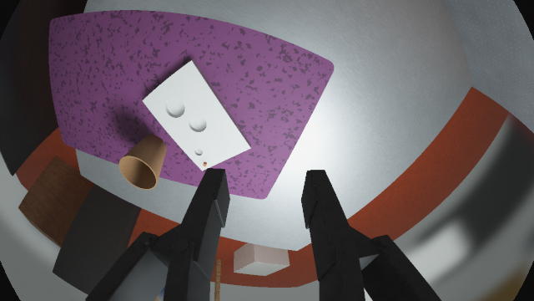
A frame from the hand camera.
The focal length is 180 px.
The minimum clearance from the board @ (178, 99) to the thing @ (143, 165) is 1.1 inches.
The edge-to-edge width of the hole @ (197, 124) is 1.3 inches.
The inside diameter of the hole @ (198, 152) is 0.6 inches.
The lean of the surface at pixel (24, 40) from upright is 0 degrees.
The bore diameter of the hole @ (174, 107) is 1.4 inches.
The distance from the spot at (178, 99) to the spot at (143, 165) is 6.1 inches.
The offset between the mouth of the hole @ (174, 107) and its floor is 0.3 inches.
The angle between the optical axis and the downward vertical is 37 degrees.
